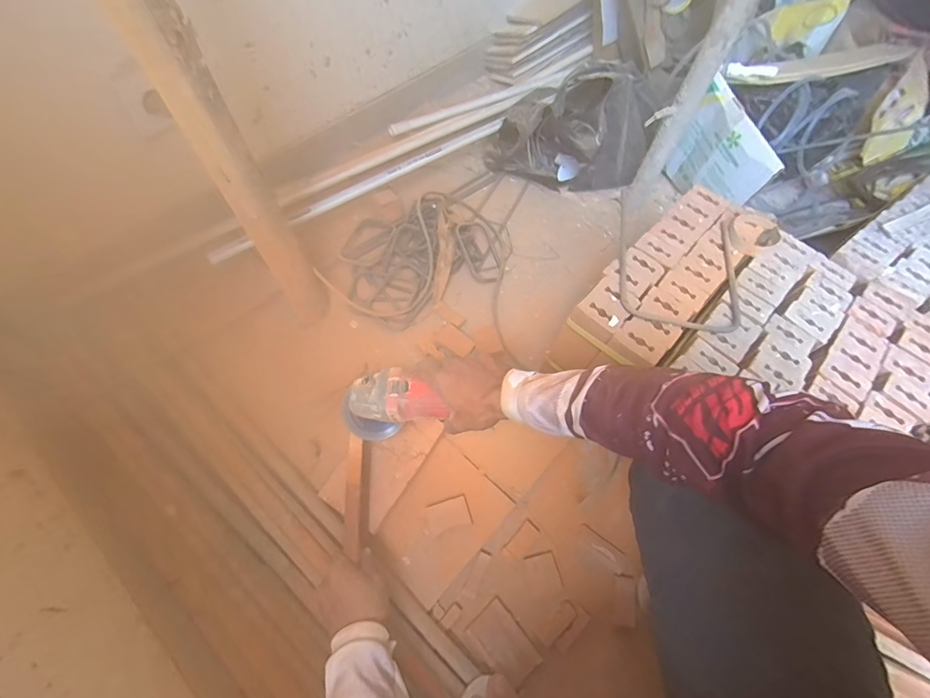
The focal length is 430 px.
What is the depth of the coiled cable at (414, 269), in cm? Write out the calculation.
Edges: (343, 301), (504, 224)
Real size ≈ 35.5 cm
Size in the image = √((504 − 343)² + (301 − 224)²) = 178 px
Distance from the camera = focal length × real size ÷ size in the image = 430 × 35.5 ÷ 178 = 85.8 cm
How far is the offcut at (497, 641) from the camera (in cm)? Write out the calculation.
Edges: (477, 616), (531, 671)
Real size ≈ 10.7 cm
Size in the image = √((531 − 477)² + (671 − 616)²) = 77 px
Distance from the camera = focal length × real size ÷ size in the image = 430 × 10.7 ÷ 77 = 59.8 cm
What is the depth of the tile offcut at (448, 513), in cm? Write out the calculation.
Edges: (424, 530), (471, 515)
Real size ≈ 7.6 cm
Size in the image = √((471 − 424)² + (530 − 515)²) = 49 px
Distance from the camera = focal length × real size ÷ size in the image = 430 × 7.6 ÷ 49 = 66.7 cm
